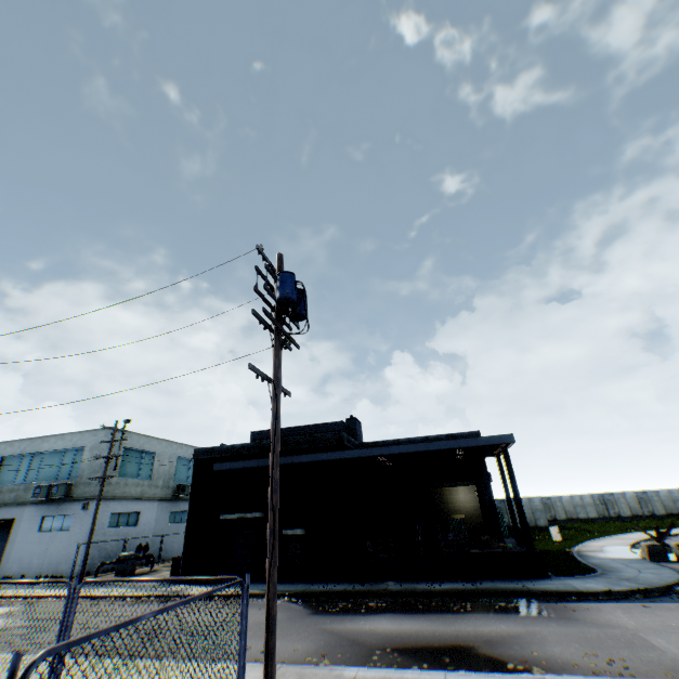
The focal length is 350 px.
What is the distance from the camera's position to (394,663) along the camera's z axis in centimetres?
829

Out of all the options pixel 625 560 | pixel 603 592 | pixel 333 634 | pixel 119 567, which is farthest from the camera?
pixel 119 567

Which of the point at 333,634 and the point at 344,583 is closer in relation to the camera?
the point at 333,634

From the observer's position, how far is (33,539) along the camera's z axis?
25236 mm

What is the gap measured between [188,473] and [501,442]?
3093cm

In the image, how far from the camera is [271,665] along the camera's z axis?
610 cm

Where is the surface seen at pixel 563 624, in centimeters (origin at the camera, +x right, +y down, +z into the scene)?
(653, 832, 1022)

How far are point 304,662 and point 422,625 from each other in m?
4.16

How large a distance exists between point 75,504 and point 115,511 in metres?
2.75

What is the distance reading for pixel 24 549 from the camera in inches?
988

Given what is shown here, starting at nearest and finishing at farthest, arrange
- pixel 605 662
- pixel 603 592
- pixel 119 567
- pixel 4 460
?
1. pixel 605 662
2. pixel 603 592
3. pixel 119 567
4. pixel 4 460

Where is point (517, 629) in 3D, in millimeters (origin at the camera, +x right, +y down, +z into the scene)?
(5072, 8311, 10001)

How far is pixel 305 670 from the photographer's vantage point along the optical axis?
767cm

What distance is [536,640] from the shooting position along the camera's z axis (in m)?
9.16

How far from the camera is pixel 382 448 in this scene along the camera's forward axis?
17852mm

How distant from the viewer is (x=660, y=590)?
42.5 ft

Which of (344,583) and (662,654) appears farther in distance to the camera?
(344,583)

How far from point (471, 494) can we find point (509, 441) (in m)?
13.1

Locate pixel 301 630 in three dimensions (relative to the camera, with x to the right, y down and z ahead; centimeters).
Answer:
(-120, 919, 1096)

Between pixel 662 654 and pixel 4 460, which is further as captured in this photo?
pixel 4 460

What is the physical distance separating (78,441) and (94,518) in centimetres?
775

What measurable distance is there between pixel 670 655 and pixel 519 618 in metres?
3.88

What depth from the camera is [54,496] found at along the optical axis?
25245 millimetres
